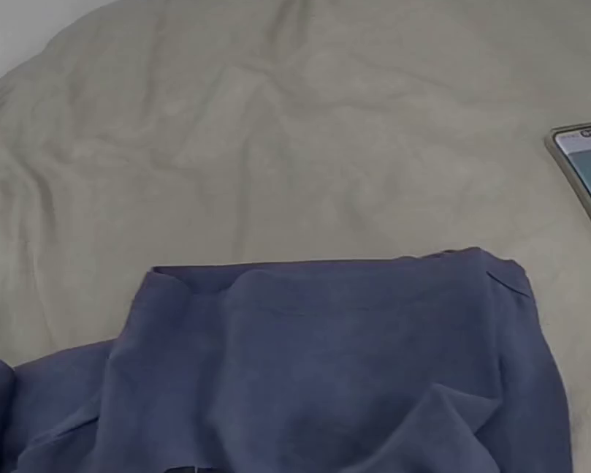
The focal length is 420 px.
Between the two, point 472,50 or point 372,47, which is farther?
point 372,47

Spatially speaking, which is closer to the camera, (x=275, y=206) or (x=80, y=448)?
(x=80, y=448)

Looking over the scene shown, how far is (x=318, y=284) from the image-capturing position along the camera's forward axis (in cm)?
16.7

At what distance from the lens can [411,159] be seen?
24.1cm

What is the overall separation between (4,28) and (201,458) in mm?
1266

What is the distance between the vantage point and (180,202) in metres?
0.272

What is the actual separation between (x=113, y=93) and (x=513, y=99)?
40.3 cm

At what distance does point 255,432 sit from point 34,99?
2.125 feet

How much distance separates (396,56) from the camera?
0.308 metres

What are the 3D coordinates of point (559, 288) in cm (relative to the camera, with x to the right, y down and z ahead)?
(12.4, 1.9, 17.0)

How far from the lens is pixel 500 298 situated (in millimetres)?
147

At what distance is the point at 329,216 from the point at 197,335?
10.2 centimetres

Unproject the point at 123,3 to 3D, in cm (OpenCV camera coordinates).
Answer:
(-36.2, -55.6, 81.6)

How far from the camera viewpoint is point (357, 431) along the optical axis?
0.123m

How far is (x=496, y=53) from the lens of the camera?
0.284m

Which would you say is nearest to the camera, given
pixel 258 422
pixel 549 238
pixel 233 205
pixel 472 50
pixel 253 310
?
pixel 258 422

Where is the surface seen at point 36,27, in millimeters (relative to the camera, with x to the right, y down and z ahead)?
(-673, -615, 911)

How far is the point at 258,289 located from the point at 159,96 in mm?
288

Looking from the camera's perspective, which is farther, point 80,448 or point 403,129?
point 403,129

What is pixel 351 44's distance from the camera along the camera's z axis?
0.334 meters

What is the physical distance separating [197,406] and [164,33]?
1.761ft

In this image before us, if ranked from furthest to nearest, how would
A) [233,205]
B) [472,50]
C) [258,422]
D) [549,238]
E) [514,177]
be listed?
[472,50] → [233,205] → [514,177] → [549,238] → [258,422]

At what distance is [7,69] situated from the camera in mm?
965
